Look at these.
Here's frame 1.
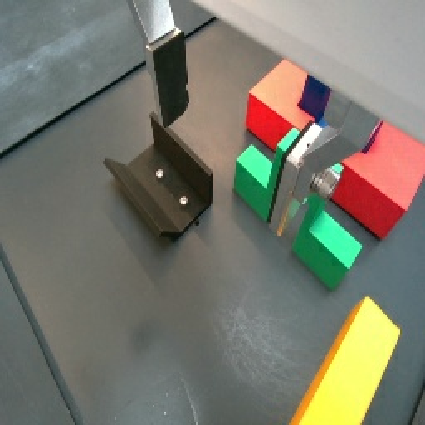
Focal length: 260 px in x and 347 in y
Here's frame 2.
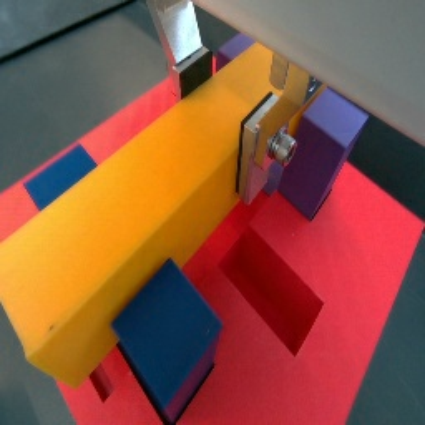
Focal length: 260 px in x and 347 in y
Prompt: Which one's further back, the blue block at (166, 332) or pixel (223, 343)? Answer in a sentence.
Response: I'd go with pixel (223, 343).

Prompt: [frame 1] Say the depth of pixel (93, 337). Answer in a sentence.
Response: The camera is 11.0 inches from pixel (93, 337).

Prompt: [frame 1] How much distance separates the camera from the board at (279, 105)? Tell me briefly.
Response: Looks like 14.6 inches.

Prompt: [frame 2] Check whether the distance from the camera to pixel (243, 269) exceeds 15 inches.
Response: no

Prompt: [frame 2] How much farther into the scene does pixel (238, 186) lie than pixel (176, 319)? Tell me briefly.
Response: 1.4 inches farther.

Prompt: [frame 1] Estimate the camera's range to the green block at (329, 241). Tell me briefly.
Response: Roughly 11.2 inches from the viewpoint.

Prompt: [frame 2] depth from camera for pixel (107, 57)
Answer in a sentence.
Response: It's roughly 13.9 inches from the lens.

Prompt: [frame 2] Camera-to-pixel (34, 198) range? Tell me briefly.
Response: 4.6 inches from the camera.

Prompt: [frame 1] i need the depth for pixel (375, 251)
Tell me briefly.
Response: About 13.0 inches from the camera.

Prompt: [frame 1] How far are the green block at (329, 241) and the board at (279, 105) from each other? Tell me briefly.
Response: Best guess: 6.6 inches.

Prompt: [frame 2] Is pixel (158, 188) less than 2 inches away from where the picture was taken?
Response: no

